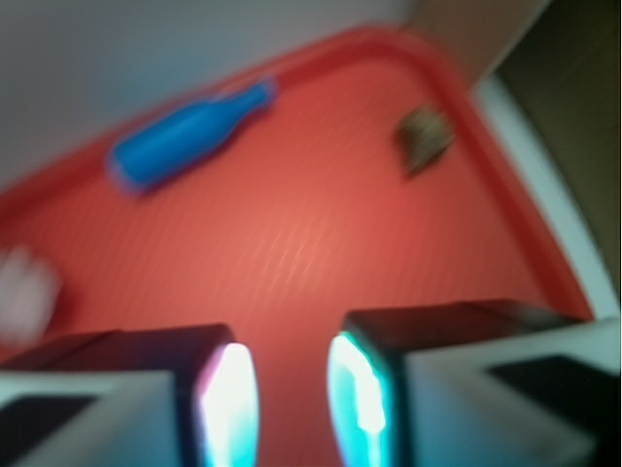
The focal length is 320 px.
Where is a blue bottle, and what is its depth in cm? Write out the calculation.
Location: (148, 158)
Endpoints: (183, 108), (208, 155)
Size in the image = √((208 - 183)² + (155 - 108)²) = 53 px
True size ≈ 3.2 cm
Distance from the camera = focal length · true size / size in the image = 320 · 3.2 / 53 = 19.3 cm
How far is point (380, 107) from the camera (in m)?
0.224
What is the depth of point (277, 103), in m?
0.224
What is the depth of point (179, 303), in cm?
20.0
